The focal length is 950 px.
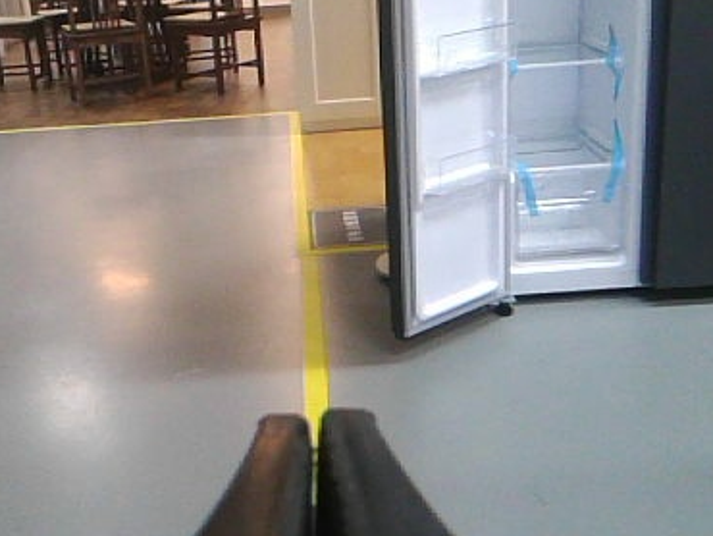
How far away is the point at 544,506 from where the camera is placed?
1693 millimetres

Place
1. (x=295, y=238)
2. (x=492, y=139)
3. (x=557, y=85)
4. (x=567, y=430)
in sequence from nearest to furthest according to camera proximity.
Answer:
(x=567, y=430)
(x=492, y=139)
(x=557, y=85)
(x=295, y=238)

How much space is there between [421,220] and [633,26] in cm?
73.7

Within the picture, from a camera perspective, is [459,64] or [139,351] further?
[139,351]

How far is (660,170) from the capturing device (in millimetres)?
2387

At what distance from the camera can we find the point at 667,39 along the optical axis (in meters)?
2.273

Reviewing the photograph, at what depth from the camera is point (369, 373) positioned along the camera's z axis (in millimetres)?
2203

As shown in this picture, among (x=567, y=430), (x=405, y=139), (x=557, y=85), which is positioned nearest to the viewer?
(x=567, y=430)

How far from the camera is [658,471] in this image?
177.5 centimetres

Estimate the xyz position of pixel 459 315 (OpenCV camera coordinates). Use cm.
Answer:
(25.3, 11.6, 235.6)

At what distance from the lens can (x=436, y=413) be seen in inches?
79.18

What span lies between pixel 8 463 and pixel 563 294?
1455 millimetres

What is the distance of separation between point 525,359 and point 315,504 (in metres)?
2.167

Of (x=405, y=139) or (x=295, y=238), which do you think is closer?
(x=405, y=139)

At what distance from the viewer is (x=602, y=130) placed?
8.671 ft

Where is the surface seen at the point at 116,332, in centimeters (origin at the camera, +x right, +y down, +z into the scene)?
(-63.8, 17.2, 250.9)

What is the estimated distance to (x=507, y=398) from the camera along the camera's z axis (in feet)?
6.757

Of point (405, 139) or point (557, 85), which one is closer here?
point (405, 139)

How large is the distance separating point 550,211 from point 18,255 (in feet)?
5.835

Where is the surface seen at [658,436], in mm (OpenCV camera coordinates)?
(581, 325, 1885)

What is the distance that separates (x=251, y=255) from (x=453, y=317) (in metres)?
0.906

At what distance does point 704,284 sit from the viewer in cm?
249.0

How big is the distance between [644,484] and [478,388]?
0.457 metres
